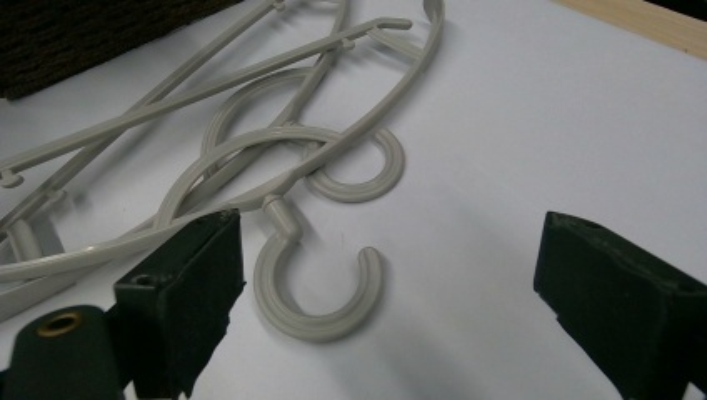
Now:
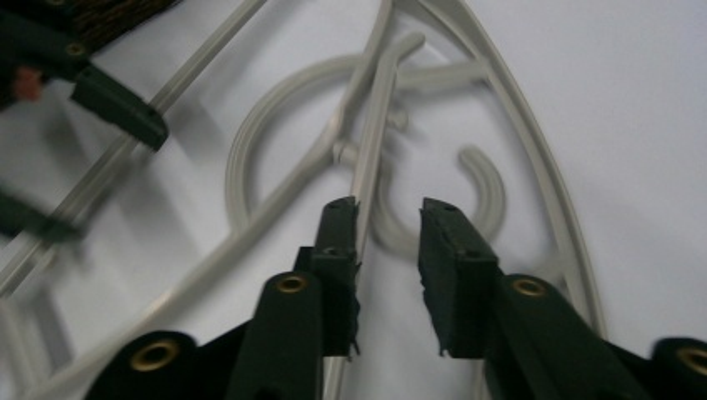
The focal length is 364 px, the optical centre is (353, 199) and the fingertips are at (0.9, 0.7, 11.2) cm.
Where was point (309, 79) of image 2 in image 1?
[271, 82]
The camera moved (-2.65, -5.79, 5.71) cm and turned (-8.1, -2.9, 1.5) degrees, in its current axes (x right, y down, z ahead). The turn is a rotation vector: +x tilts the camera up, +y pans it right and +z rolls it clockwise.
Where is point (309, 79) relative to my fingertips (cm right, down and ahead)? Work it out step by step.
In image 1: (271, 82)
Lens distortion: small
Without the rotation = (271, 82) rotated by (8.1, 2.9, -1.5) degrees = (282, 26)
Parallax in y = 26 - 79 = -53 px
Pixels from centre = 26 - 199 = -173 px
Depth = (focal length * move down - pixels from centre * move ahead) / parallax = (364 * (-5.79) - (-173) * 5.71) / (-53) = (-2107.56 - (-987.83)) / (-53) = -1119.73 / (-53) = 21.1 cm
Right of the camera = (x - centre x) * depth / focal length = (309 - 353) * 21.1 / 364 = -2.6 cm
Down from the camera = (y - centre y) * depth / focal length = (79 - 199) * 21.1 / 364 = -7.0 cm
Offset = (right, down, depth) - fingertips = (-2.6, -7.0, 21.1) - (0.9, 0.7, 11.2) = (-3.5, -7.7, 9.9) cm
Is that point where the fingertips would close? no
